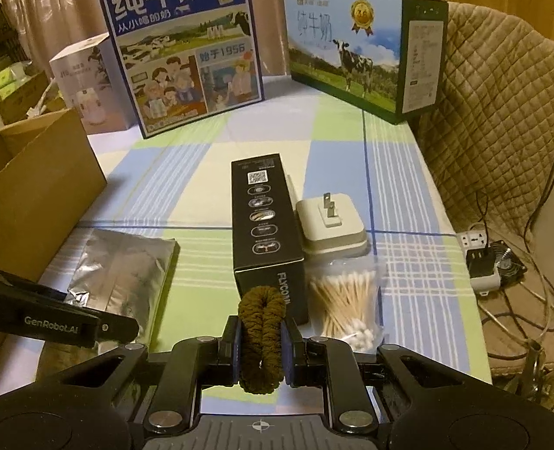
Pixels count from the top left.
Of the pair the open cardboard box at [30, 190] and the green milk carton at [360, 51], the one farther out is the green milk carton.
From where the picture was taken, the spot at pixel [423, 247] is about 29.5 cm away.
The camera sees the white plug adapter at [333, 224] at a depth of 28.6 cm.
